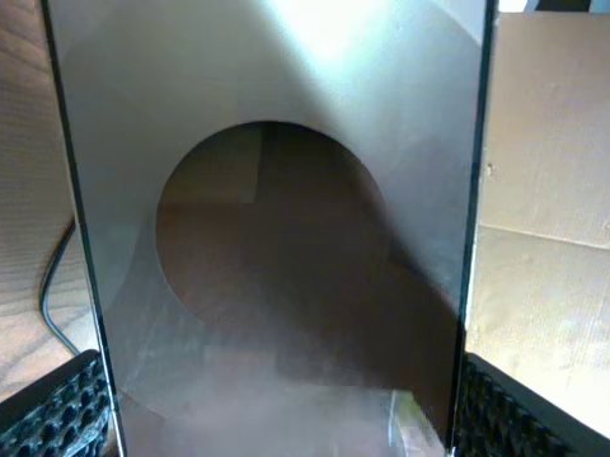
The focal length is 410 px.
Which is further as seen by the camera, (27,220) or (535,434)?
(27,220)

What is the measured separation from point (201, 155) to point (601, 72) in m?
0.89

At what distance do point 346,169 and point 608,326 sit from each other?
892mm

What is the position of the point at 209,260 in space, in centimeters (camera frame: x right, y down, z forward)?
(-2.0, 0.7, 8.4)

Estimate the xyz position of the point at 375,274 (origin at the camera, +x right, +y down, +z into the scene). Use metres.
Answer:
(0.014, 0.010, 0.086)

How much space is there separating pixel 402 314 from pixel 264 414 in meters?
0.04

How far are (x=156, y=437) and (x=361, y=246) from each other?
0.213 ft

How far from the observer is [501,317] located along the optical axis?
32.53 inches

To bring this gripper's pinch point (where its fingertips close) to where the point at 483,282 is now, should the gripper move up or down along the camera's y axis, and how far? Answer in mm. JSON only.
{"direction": "down", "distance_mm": 73}

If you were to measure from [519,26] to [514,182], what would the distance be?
0.28m

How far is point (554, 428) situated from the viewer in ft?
0.22

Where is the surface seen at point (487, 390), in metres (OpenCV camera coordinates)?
(0.037, 0.033, 0.085)

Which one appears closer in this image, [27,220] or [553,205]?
[27,220]

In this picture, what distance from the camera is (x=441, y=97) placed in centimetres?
7.9

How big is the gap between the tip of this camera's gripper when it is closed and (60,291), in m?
0.33

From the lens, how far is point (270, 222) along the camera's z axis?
83 mm

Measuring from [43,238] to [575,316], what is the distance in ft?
2.83

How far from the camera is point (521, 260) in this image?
2.660ft

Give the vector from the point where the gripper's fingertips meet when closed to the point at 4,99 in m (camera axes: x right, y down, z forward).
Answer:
(-0.196, -0.121, 0.170)

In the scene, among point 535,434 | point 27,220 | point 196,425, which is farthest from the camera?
point 27,220

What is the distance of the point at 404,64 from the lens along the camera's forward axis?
0.253 ft

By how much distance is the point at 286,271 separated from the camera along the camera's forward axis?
0.280ft

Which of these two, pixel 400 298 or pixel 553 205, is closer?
pixel 400 298

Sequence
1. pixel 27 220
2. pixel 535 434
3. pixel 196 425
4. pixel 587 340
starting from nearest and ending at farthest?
1. pixel 535 434
2. pixel 196 425
3. pixel 27 220
4. pixel 587 340

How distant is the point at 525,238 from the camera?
2.642ft

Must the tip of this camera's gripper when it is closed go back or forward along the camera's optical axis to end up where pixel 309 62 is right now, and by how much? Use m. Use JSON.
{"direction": "back", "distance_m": 0.018}

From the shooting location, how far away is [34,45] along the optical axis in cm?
27.5
